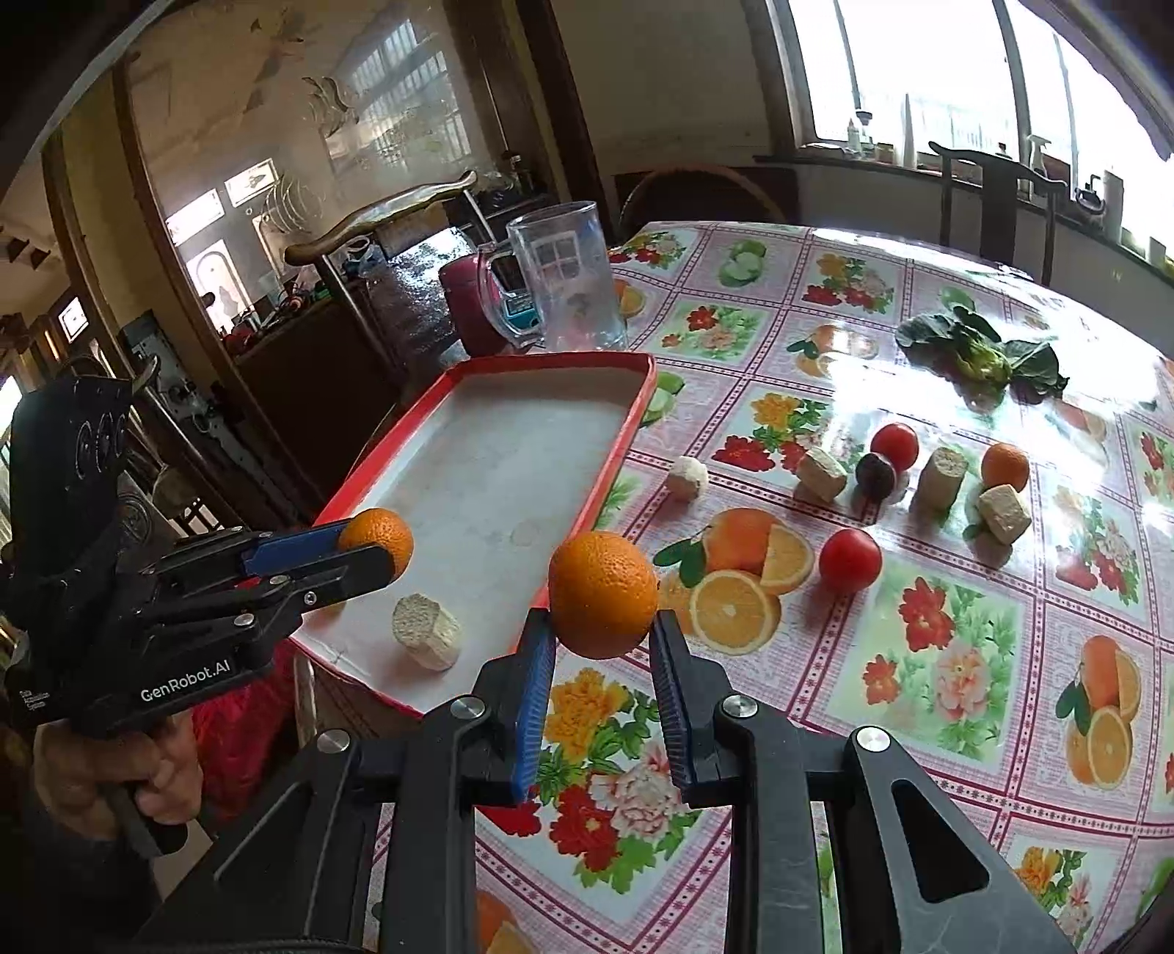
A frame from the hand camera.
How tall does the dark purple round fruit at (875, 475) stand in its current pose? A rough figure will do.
It's 0.02 m tall.
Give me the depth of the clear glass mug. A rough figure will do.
Close to 0.34 m.
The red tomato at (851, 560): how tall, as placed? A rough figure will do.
I'd say 0.03 m.
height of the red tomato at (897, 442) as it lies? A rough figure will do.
It's 0.03 m tall.
